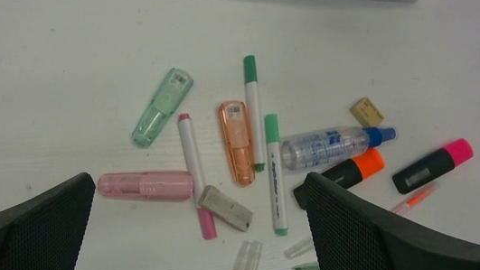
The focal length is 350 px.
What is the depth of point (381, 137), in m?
0.37
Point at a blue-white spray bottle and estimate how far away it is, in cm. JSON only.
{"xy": [330, 146], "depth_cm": 35.4}
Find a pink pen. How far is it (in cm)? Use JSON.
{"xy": [194, 166], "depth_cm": 33.8}
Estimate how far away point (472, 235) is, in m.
0.40
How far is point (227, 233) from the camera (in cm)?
33.9
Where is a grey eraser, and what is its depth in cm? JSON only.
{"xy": [226, 207], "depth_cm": 32.5}
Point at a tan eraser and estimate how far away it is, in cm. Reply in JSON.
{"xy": [368, 111], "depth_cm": 38.8}
